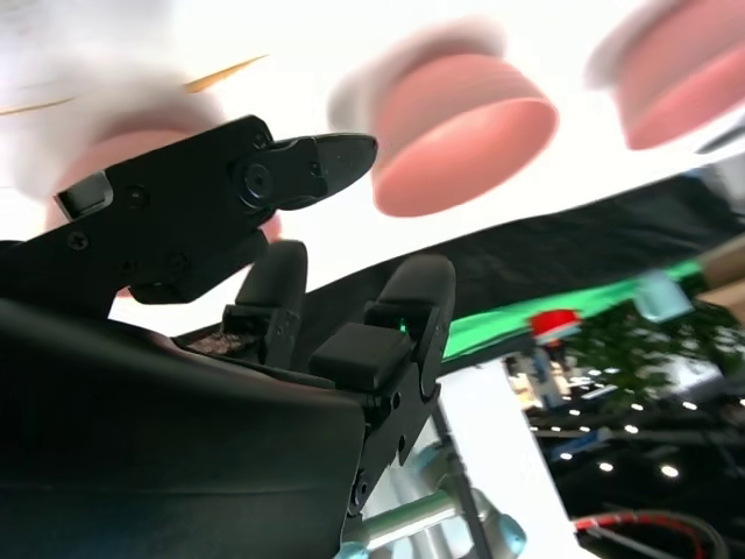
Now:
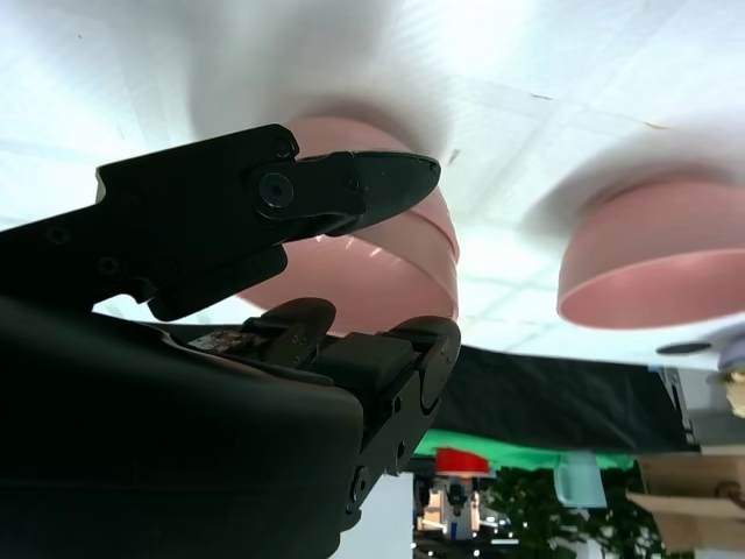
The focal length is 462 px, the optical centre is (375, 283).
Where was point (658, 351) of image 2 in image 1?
[697, 152]
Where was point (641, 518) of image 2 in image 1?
[716, 319]
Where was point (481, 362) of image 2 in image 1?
[532, 232]
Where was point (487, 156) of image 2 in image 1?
[538, 50]
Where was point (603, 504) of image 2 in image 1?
[689, 308]
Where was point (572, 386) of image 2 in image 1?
[623, 219]
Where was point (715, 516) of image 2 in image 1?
out of view
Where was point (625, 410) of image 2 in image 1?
[678, 220]
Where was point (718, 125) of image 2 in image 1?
out of view
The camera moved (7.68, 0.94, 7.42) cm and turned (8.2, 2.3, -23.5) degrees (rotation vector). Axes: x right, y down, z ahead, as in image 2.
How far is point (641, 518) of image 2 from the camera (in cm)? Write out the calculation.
Same point in image 1: (716, 319)
Lens distortion: small
Corrected for the turn = (716, 319) rotated by (-8.2, -2.3, 23.5) degrees = (646, 516)
Shift in x = 646 - 641 = 5 px, too small to triangulate
Estimated depth ≈ 311.7 cm
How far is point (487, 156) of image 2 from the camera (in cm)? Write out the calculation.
Same point in image 1: (538, 50)
Lens distortion: small
Corrected for the turn = (538, 50) rotated by (-8.2, -2.3, 23.5) degrees = (572, 203)
Shift in x = 572 - 487 = 85 px
Pixels from centre = 572 - 375 = 197 px
Depth = (focal length · move right - pixels from centre · move ahead) / shift = (462 · 7.68 - 197 · 7.42) / 85 = (3548.16 - 1461.74) / 85 = 2086.42 / 85 = 24.5 cm
